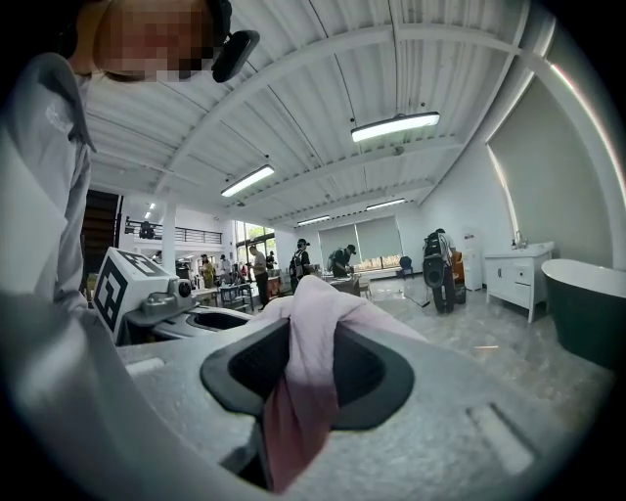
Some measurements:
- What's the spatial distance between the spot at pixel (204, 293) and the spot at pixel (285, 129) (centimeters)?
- Approx. 320 cm
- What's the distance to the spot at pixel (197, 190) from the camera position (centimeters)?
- Approx. 257 cm
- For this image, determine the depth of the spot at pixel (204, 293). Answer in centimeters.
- Approx. 255 cm
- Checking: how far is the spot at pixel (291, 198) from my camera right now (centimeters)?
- Approx. 378 cm
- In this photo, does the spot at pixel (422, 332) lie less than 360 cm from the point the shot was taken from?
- Yes
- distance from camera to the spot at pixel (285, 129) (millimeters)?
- Approx. 1670 mm
